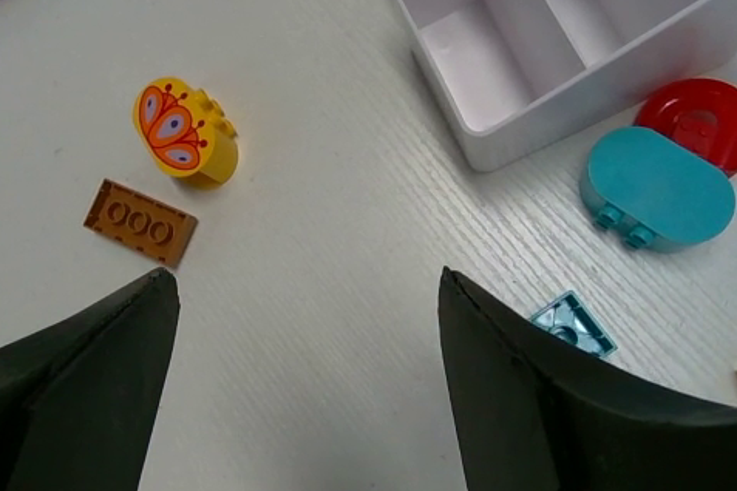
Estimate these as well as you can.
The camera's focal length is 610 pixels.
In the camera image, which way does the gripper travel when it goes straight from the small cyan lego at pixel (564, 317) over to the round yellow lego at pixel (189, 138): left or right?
left
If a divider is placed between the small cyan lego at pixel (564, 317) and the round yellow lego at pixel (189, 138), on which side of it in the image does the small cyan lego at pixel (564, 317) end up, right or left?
right
